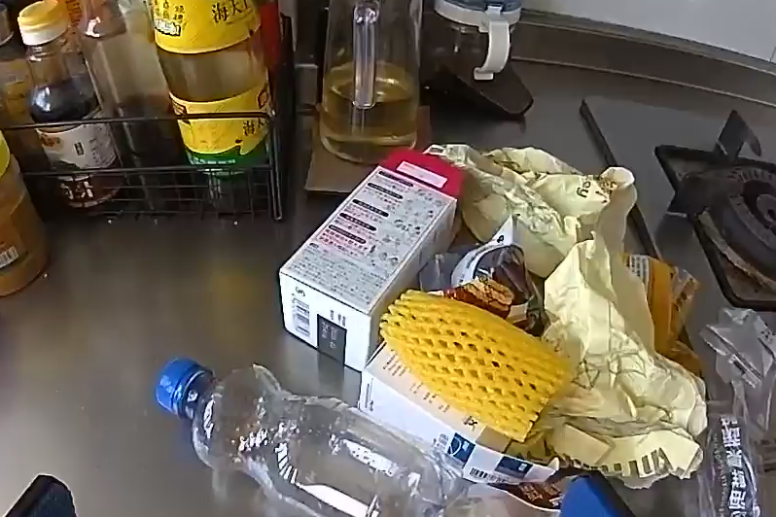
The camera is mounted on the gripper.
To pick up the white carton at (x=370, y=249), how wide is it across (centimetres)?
About 6.3 centimetres.
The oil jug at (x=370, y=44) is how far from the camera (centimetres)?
The oil jug at (x=370, y=44) sits about 35.1 centimetres away.
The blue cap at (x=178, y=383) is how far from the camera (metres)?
About 0.303 metres from the camera.
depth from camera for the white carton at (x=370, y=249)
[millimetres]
338 millimetres.
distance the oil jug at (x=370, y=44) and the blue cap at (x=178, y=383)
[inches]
I'd say 9.3 inches.
